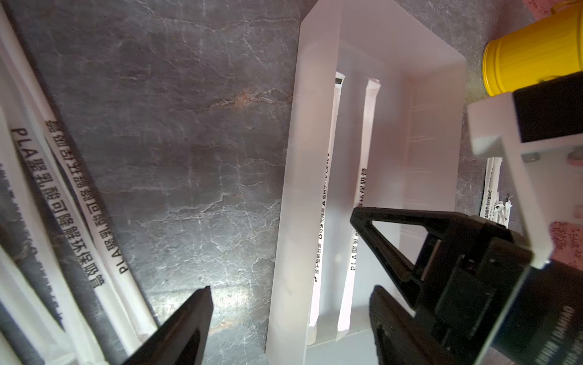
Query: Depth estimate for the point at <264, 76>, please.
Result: About 172 mm
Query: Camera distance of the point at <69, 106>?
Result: About 119 mm
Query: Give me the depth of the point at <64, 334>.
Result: About 119 mm
